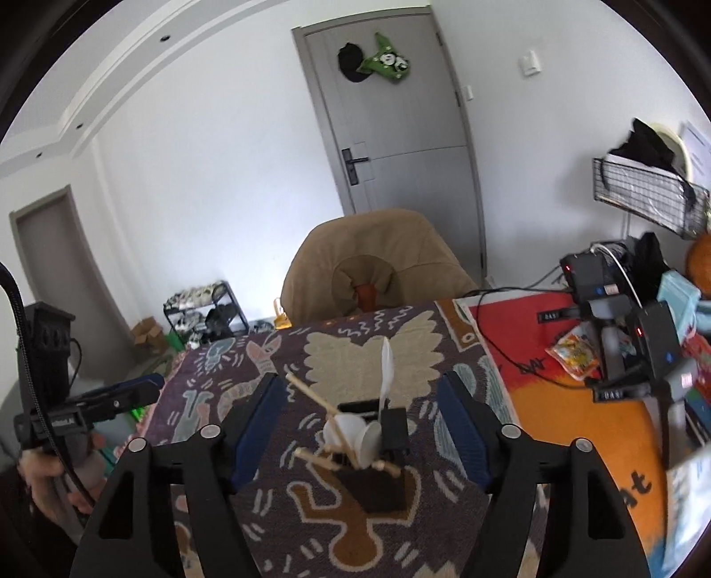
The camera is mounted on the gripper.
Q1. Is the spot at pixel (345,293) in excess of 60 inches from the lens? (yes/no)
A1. No

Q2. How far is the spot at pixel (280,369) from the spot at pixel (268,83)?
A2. roughly 66.0 inches

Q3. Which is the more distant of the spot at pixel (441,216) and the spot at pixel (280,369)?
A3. The spot at pixel (441,216), by depth.

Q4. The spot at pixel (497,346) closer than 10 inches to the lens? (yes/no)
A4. No

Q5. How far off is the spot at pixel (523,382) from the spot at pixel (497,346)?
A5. I'd say 3.4 inches.

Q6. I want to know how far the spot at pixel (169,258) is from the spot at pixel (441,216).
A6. Around 82.5 inches, point to point.

